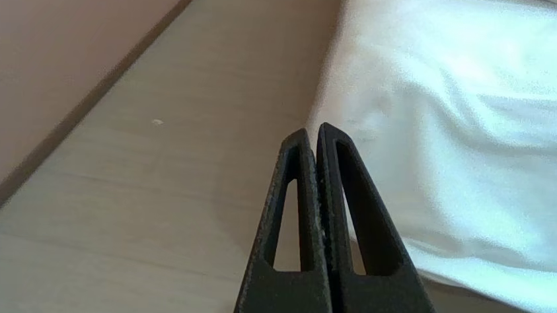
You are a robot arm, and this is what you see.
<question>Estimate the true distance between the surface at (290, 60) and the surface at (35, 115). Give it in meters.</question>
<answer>approx 0.827 m</answer>
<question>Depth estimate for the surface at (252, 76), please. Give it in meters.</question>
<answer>1.412 m, roughly.</answer>
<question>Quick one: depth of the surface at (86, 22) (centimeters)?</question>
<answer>That's 114.2 cm.</answer>
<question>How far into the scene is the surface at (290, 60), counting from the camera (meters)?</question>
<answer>Approximately 1.510 m.</answer>
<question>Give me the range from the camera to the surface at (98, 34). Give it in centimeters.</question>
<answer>Around 121.3 cm.</answer>
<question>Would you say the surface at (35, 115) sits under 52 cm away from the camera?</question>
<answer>no</answer>
